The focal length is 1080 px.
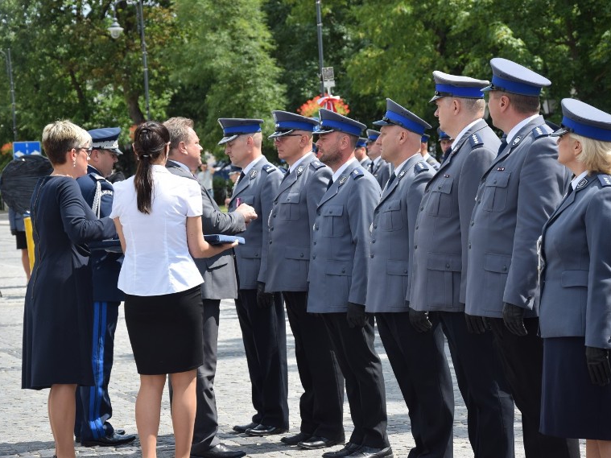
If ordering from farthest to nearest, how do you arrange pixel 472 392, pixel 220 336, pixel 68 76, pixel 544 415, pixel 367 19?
pixel 68 76 → pixel 367 19 → pixel 220 336 → pixel 472 392 → pixel 544 415

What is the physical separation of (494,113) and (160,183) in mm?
1779

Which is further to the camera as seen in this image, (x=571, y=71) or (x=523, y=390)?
(x=571, y=71)

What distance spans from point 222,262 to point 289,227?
0.66 meters

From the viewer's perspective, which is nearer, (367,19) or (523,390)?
(523,390)

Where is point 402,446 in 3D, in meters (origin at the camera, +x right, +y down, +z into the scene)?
(0.62, 1.37, 6.81)

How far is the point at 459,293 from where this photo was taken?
5733 millimetres

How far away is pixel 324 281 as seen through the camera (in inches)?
270

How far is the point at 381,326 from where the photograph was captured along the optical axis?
6400 millimetres

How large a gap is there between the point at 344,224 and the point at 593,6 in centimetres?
1589

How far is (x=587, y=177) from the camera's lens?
4.78m

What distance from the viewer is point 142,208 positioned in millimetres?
5674

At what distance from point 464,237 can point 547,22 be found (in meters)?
17.5

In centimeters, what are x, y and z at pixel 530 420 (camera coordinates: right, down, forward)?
(109, 93, 521)

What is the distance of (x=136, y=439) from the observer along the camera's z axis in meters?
7.38

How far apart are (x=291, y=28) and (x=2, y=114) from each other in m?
18.6

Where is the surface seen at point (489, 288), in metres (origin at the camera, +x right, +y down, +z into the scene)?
(0.91, 0.29, 5.31)

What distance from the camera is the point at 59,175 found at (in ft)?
21.4

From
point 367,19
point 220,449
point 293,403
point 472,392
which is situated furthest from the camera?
point 367,19

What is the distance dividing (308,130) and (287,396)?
1.96 m

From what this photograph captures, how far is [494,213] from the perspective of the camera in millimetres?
5303

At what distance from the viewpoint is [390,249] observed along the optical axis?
6.32m

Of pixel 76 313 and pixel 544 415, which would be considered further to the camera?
pixel 76 313
